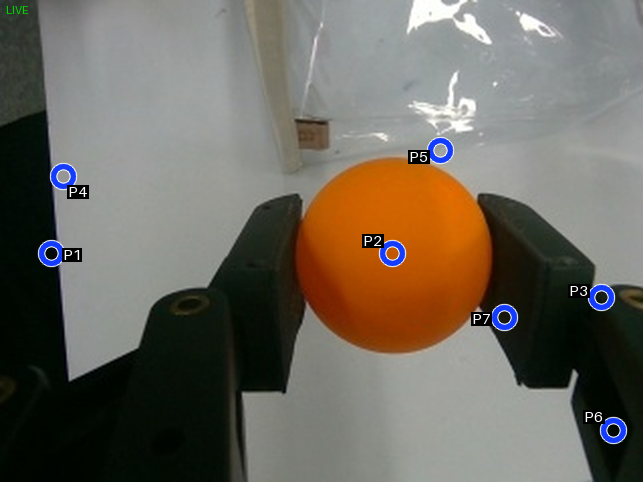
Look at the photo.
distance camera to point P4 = 311 mm
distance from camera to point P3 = 69 mm
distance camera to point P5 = 272 mm
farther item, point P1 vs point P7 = point P1
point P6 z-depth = 62 mm
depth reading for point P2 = 86 mm
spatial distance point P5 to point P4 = 253 mm
